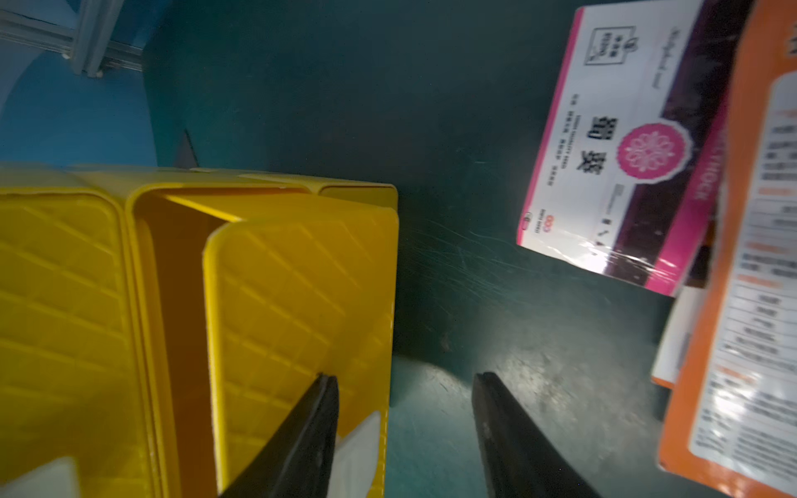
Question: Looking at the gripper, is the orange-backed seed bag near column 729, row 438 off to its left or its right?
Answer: Right

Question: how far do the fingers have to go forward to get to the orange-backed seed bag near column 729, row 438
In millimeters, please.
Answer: About 7 millimeters

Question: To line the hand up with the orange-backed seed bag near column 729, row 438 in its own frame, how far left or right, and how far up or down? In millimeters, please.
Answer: Right by 131 millimeters, down by 33 millimeters

